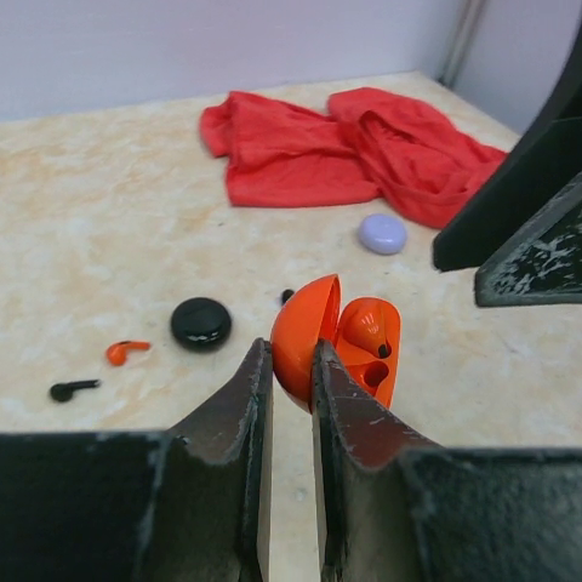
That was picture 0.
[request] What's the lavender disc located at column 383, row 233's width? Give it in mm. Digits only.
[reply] 50
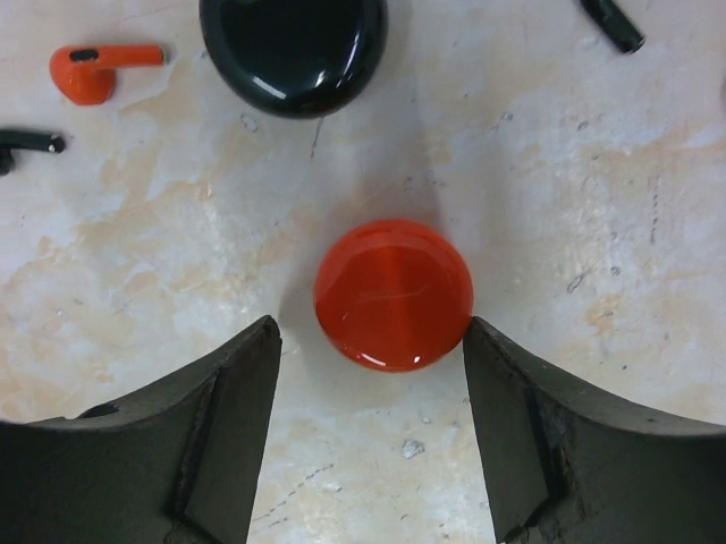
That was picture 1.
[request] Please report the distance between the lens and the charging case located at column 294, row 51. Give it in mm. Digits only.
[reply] 111
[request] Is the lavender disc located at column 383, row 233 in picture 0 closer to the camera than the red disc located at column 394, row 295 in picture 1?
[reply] no
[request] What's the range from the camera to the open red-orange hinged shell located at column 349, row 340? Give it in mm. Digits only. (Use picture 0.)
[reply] 154
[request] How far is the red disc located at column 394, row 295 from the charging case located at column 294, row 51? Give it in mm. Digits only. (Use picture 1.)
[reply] 70
